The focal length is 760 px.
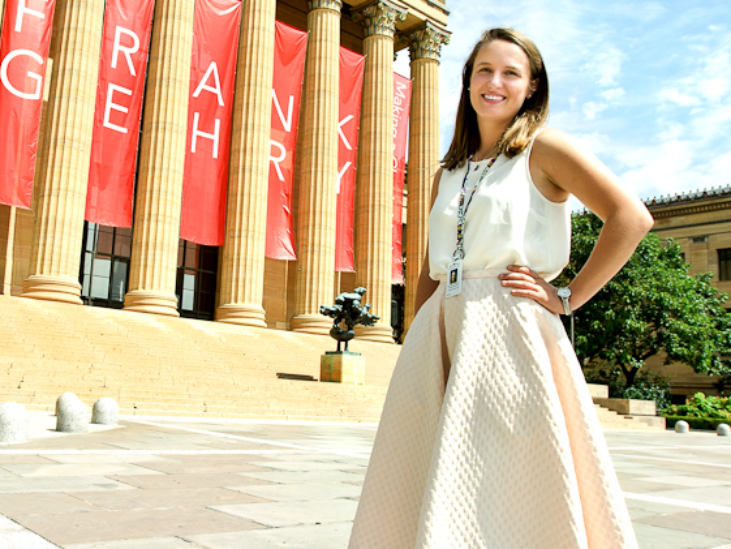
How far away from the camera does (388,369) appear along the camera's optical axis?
2619cm

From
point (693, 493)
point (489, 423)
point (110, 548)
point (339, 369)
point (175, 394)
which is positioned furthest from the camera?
point (339, 369)

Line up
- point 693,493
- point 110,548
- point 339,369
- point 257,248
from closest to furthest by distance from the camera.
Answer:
point 110,548
point 693,493
point 339,369
point 257,248

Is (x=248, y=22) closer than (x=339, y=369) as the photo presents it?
No

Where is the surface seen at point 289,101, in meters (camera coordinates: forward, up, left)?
(28.29, 6.47, 2.90)

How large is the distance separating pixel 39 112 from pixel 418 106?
58.4 feet

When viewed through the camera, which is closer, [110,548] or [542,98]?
[542,98]

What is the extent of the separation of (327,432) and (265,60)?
56.7 ft

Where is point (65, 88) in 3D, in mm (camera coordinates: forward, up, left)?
(22525, 5811, 9326)

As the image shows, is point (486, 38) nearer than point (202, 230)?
Yes

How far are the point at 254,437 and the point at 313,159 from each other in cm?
1876

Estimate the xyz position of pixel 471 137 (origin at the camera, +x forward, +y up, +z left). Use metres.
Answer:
(2.74, 0.48, -0.35)

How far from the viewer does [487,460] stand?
229cm

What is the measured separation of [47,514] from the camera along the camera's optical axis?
4713 millimetres

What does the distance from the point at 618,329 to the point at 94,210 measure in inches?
1174

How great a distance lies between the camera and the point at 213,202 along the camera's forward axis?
25400 millimetres

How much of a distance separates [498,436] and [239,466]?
6412 mm

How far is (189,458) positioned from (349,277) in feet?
82.0

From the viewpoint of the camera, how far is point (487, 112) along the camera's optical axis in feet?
8.44

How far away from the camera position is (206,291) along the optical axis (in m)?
32.7

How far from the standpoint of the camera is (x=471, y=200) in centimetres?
254

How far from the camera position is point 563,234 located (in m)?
2.55

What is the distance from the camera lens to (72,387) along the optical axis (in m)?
16.1
